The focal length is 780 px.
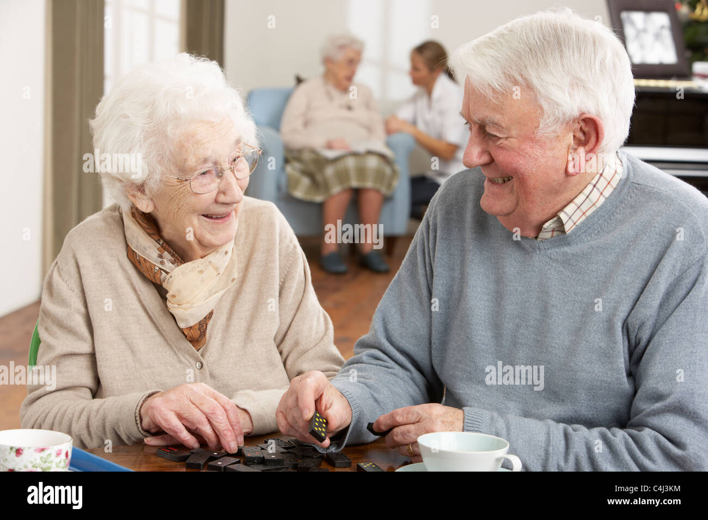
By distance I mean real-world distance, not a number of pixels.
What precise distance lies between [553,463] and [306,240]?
5.43m

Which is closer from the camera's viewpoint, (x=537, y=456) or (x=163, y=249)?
(x=537, y=456)

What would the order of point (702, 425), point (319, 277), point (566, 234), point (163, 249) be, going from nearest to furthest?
point (702, 425), point (566, 234), point (163, 249), point (319, 277)

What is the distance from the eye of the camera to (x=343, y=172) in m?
5.35

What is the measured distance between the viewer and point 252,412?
4.23 feet

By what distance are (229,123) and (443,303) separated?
528 millimetres

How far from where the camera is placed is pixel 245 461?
0.99 metres

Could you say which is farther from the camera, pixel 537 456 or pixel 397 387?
pixel 397 387

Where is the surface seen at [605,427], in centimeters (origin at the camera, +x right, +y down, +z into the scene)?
(39, 26, 121)

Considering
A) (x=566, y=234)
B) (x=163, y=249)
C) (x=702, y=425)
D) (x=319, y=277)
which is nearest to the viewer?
(x=702, y=425)

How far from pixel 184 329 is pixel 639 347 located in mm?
799

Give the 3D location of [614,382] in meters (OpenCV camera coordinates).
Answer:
(0.39, 0.18, 1.17)

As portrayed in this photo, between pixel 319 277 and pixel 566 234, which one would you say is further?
pixel 319 277

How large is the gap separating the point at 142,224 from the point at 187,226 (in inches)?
3.6

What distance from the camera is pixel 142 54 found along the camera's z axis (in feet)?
17.2

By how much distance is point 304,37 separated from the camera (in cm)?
680

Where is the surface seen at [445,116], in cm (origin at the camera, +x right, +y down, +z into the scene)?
(68, -106, 575)

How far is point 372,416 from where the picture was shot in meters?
1.21

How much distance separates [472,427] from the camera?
1.08m

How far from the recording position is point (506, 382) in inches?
49.4

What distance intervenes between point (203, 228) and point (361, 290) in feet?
11.1

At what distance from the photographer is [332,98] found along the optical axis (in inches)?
220

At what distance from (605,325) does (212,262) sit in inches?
28.5
